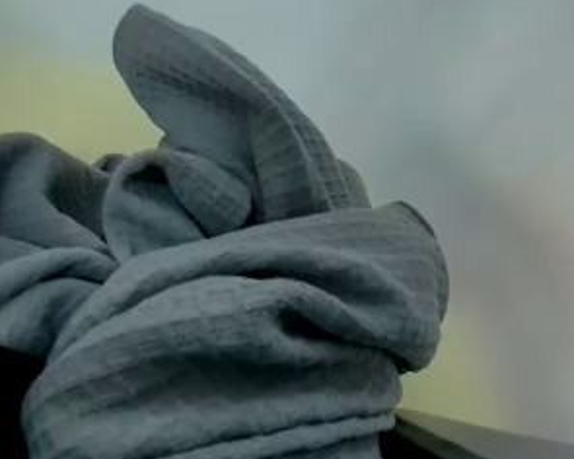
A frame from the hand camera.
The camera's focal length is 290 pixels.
- camera proximity the spot at column 24, row 30 vs the spot at column 323, row 49: the spot at column 24, row 30
- the spot at column 430, row 152 depth: 71.8 cm
- range the spot at column 24, row 30 to the spot at column 466, row 148: 93.2 cm
- the spot at column 380, row 158 z-depth: 66.9 cm
